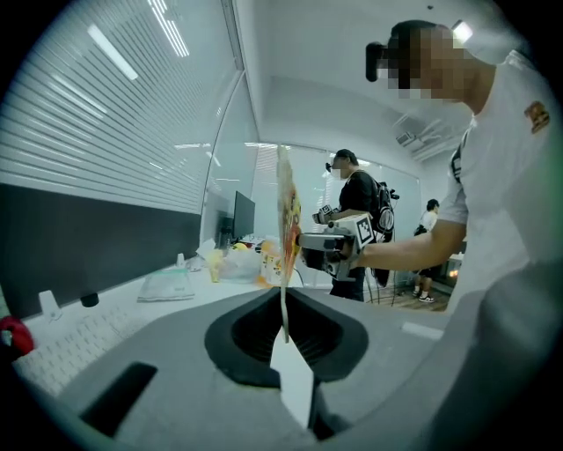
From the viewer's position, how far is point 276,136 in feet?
6.840

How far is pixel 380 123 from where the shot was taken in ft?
7.007

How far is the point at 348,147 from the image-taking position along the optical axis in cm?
214.6

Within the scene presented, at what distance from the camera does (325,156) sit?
7.128ft

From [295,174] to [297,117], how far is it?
1149 mm

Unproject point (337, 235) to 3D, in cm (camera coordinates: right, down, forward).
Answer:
(11.6, 2.6, 26.5)

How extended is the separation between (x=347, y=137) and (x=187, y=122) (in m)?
2.656

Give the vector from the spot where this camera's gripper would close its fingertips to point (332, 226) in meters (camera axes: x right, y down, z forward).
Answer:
(0.122, -0.045, 0.215)

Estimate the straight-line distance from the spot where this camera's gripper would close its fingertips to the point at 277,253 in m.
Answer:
0.380

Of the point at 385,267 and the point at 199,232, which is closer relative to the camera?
the point at 385,267

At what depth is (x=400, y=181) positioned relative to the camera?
7.427 ft

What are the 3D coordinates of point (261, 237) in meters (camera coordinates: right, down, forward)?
(-0.323, 0.226, 2.117)

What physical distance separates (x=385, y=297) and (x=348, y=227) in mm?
2738

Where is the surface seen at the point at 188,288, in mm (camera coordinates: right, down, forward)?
(-305, 214, 359)

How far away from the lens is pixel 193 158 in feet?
1.966

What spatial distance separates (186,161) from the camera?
54.7cm

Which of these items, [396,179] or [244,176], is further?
[396,179]

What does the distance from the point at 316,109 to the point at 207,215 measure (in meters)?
2.751

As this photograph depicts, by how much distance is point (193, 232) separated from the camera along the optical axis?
25.29 inches

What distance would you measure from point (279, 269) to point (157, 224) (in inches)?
19.61

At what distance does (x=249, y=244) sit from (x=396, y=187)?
10.140 ft

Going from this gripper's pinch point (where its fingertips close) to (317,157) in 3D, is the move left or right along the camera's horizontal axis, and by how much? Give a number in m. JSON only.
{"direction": "right", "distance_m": 0.619}

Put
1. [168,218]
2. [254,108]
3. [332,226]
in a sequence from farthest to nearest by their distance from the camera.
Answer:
[254,108] → [168,218] → [332,226]

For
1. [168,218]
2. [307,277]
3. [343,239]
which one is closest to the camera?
[343,239]

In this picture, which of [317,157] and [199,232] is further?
[317,157]

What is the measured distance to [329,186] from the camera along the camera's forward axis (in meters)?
2.184

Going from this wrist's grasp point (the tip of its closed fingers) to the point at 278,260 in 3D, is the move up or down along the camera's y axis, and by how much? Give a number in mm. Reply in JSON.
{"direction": "down", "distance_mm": 83}
